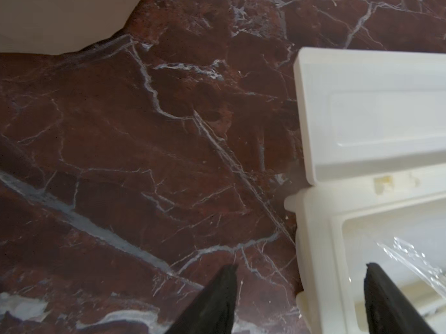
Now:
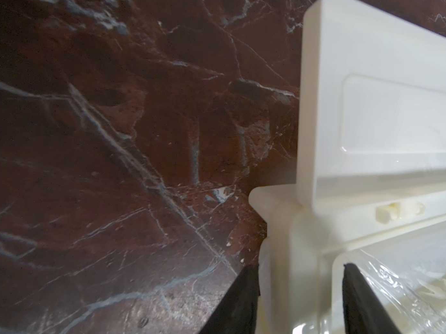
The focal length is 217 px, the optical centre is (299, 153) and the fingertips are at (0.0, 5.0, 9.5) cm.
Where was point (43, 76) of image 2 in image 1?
[182, 107]
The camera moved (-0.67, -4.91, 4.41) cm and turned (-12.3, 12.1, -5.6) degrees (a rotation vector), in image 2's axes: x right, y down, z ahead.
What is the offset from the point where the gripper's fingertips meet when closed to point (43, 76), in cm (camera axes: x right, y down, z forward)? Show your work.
Match in image 1: (182, 107)
Lens distortion: small
Corrected for the turn = (182, 107) rotated by (12.3, -12.1, 5.6) degrees = (109, 25)
Parallax in x = 109 - 43 = 66 px
Pixels from centre = 109 - 299 = -190 px
Depth = (focal length · move right - pixels from centre · move ahead) / parallax = (217 · (-0.67) - (-190) · 4.41) / 66 = (-145.39 - (-837.9)) / 66 = 692.51 / 66 = 10.5 cm
Right of the camera ≈ -12.5 cm
Down from the camera ≈ -3.5 cm
Offset = (right, down, depth) - fingertips = (-12.5, -3.5, 10.5) - (0.0, 5.0, 9.5) = (-12.5, -8.5, 1.0) cm
Would closing now pinch that exact spot? no
